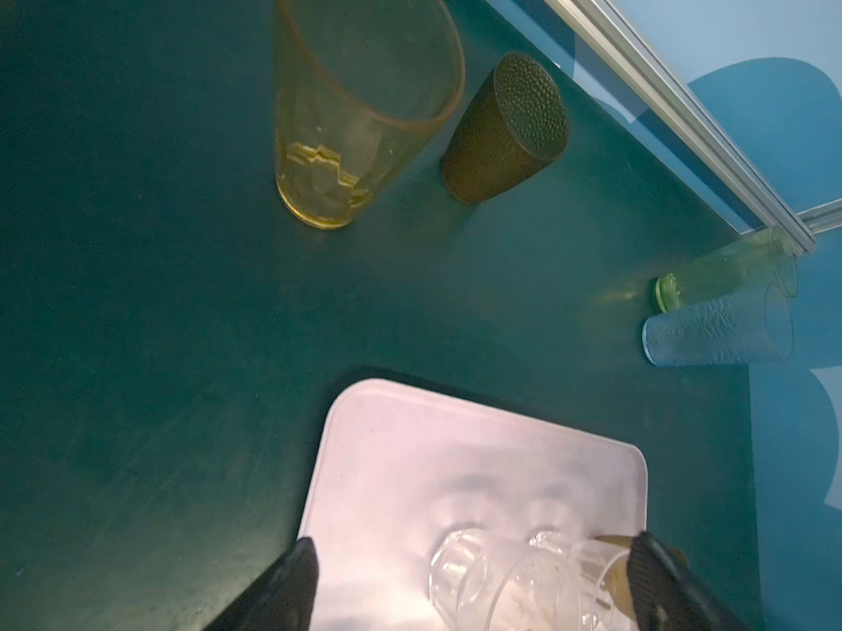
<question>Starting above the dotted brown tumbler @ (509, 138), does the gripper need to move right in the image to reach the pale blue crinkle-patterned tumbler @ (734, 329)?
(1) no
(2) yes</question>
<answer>2</answer>
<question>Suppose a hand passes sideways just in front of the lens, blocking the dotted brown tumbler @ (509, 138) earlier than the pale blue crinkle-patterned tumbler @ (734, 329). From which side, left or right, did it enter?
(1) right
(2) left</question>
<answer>2</answer>
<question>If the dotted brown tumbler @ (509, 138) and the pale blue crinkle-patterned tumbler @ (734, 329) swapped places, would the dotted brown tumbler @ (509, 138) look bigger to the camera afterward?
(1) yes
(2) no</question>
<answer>2</answer>
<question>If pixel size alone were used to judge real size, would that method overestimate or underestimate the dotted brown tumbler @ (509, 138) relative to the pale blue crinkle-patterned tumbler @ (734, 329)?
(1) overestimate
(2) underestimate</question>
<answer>1</answer>
